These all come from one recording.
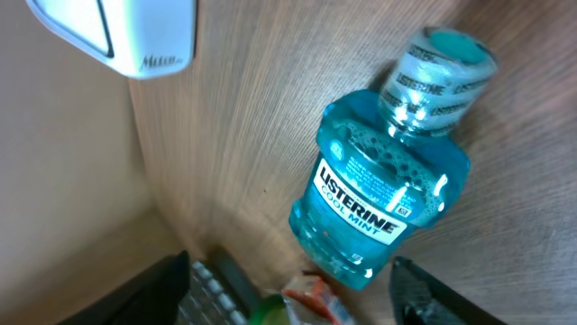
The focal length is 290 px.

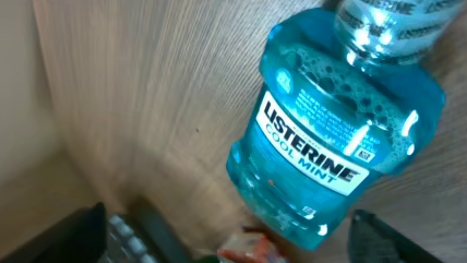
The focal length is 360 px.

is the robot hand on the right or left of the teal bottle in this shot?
left
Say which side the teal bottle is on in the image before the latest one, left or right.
right
